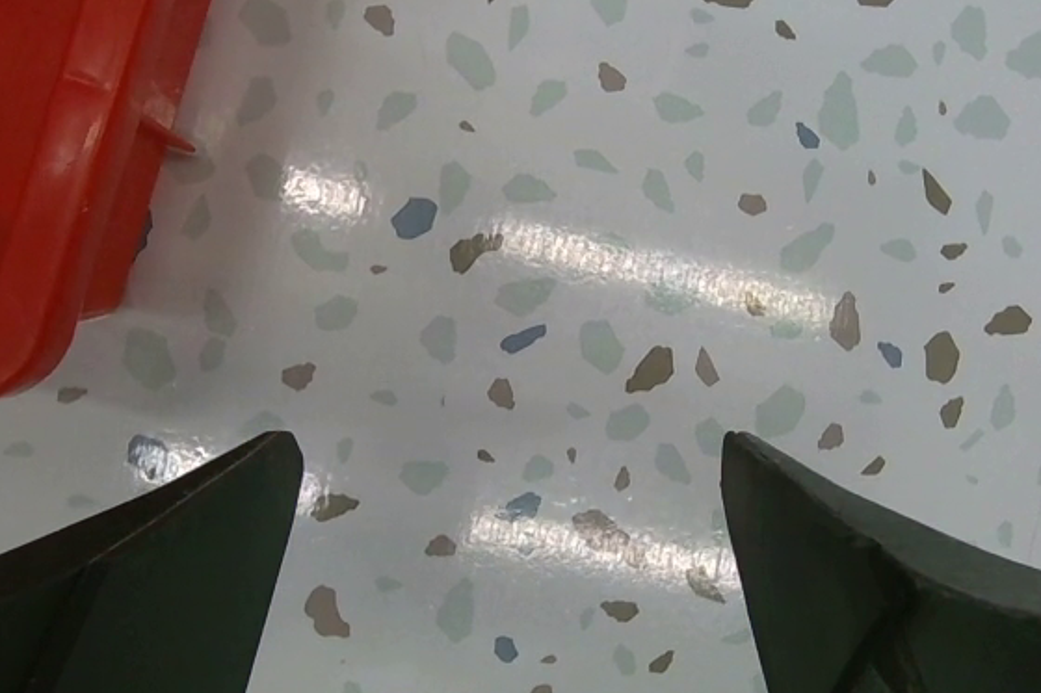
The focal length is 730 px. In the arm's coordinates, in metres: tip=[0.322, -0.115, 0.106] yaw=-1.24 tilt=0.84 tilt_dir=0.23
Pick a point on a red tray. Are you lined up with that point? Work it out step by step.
Red tray: at (34, 201)
Going straight down, the gripper lands at: (486, 399)
Gap right in the picture ≈ -0.099 m
Gap up in the picture ≈ 0.051 m
Picture right, in the arm's axes = (cos(yaw), sin(yaw)) = (cos(-1.24), sin(-1.24)) = (0.325, -0.946)
Picture up, in the arm's axes = (-sin(yaw), cos(yaw)) = (0.946, 0.325)
Move = gap right × picture right + gap up × picture up = -0.099 × (0.325, -0.946) + 0.051 × (0.946, 0.325) = (0.016, 0.110) m
Target = tip + move = (0.322, -0.115) + (0.016, 0.110) = (0.338, -0.005) m
Length of the move = √(0.016² + 0.110²) = 0.111 m
Lined up (within 0.02 m)? 0.111 ≥ 0.02, so no
